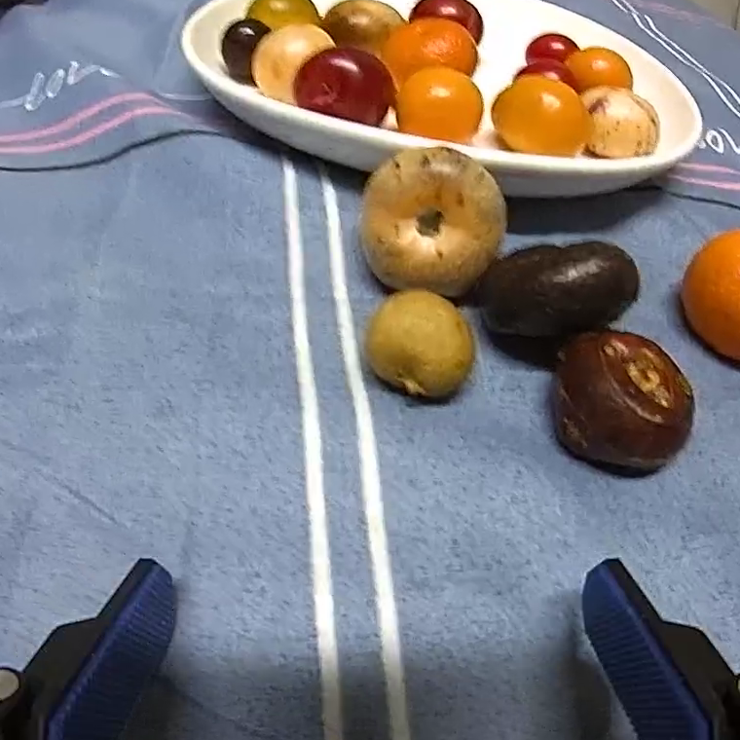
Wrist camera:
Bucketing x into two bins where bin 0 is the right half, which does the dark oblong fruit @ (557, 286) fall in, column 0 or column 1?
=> column 0
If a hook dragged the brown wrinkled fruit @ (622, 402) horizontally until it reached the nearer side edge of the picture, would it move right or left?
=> right
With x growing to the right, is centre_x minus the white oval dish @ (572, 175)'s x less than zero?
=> yes
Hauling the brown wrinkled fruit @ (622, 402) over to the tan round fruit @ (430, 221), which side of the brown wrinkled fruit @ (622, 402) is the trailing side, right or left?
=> right
